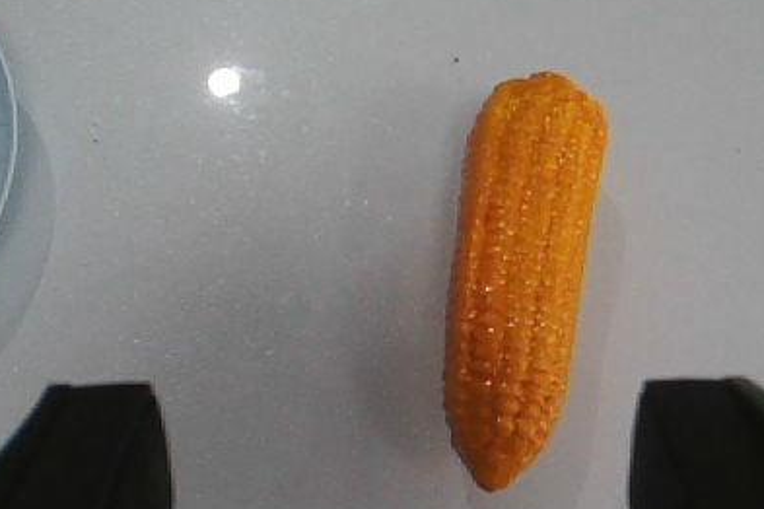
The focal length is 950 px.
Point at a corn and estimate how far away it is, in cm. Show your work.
Pixel: (521, 272)
Edge pixels: (482, 485), (549, 73)
Size in pixels = √((549 - 482)² + (485 - 73)²) = 417 px
Physical size ≈ 13.6 cm
Distance from the camera = focal length × physical size / size in pixels = 950 × 13.6 / 417 = 31.0 cm
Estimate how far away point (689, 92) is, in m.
0.364
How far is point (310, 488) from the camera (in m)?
0.307
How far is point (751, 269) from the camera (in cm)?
33.4
